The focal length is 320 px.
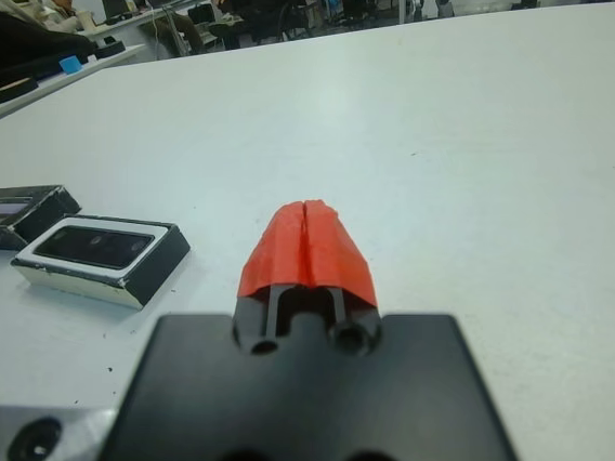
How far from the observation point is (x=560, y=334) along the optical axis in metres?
0.119

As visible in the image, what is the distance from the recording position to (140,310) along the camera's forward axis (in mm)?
173

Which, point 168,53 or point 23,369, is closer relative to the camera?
point 23,369

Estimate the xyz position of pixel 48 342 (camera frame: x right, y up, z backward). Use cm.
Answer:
(-13.9, -6.0, -16.8)

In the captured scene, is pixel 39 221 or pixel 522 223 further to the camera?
pixel 39 221

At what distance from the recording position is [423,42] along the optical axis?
454 mm

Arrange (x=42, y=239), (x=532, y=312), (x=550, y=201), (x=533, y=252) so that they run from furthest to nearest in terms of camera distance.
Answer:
(x=42, y=239), (x=550, y=201), (x=533, y=252), (x=532, y=312)

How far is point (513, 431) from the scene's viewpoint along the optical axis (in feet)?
0.326

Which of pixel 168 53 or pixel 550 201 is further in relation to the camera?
pixel 168 53

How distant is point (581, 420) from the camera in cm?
9.7

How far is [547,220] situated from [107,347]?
229 mm

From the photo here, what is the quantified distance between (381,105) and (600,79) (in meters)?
0.179

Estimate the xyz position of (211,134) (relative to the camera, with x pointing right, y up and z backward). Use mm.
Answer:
(-104, 104, -353)

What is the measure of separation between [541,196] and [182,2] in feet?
10.270

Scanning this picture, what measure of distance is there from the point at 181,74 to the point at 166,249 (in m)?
0.566

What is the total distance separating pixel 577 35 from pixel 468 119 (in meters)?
0.241

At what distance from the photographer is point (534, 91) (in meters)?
0.276

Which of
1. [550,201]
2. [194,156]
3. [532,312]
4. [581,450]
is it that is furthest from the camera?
[194,156]

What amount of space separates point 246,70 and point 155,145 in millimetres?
257

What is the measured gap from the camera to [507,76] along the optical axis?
310 mm

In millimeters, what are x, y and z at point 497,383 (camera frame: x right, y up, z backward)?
(66, -53, -111)

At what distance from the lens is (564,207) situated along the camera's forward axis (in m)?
0.168

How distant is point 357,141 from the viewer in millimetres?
271
